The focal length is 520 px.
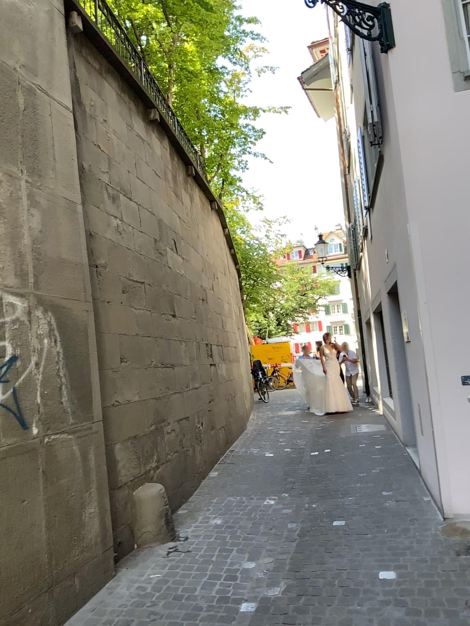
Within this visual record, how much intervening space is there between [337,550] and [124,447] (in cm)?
188

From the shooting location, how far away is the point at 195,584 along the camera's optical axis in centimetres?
357

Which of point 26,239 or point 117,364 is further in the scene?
point 117,364

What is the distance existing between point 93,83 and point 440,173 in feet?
10.8

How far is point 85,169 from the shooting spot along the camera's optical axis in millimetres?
4426

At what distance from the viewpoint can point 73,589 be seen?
3.31 meters

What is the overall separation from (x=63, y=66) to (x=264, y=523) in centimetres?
414

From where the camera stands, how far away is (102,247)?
178 inches

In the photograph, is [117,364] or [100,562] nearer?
[100,562]

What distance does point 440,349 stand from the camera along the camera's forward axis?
162 inches

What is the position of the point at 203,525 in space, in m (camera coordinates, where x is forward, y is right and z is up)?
(4.69, -0.29, -1.93)

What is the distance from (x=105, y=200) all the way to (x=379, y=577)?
12.3 feet

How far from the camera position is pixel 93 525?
3.63 metres

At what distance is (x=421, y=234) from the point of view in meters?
4.40

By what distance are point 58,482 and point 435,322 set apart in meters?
3.01

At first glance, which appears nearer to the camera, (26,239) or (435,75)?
(26,239)

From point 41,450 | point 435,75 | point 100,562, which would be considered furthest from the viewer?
point 435,75

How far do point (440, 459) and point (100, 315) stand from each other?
2910mm

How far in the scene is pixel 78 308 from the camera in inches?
149

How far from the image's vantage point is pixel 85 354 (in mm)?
3807

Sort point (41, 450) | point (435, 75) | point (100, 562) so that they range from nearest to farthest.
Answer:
point (41, 450) → point (100, 562) → point (435, 75)

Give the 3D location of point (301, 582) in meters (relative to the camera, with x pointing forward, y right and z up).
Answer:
(3.47, 0.43, -1.80)

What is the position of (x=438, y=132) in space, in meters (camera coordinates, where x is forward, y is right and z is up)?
(4.41, 1.71, 1.51)
